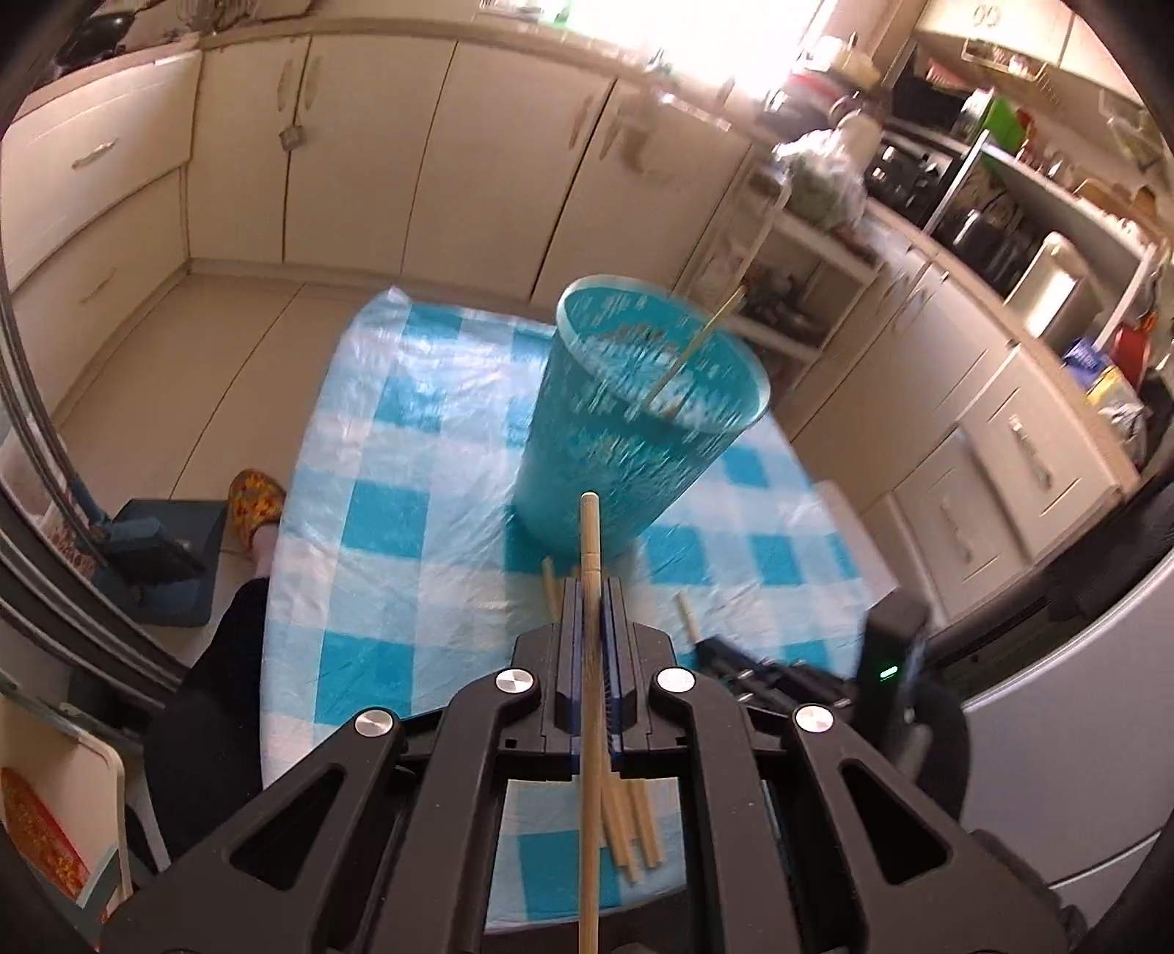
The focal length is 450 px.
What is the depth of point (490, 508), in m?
0.32
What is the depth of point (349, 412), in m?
0.32
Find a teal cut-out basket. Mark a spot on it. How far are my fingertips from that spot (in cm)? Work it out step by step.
Where the fingertips would meet: pixel (582, 595), depth ≈ 13.1 cm
Teal cut-out basket: pixel (621, 332), depth ≈ 29.5 cm
Forward = object depth − fingertip depth = 29.5 − 13.1 = 16.4 cm
Right of the fingertips ≈ 2.6 cm
Down from the fingertips ≈ -13.2 cm
Straight-line distance = √(forward² + right² + down²) = √(16.4² + 2.6² + (-13.2)²) = 21.2 cm
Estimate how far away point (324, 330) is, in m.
0.96
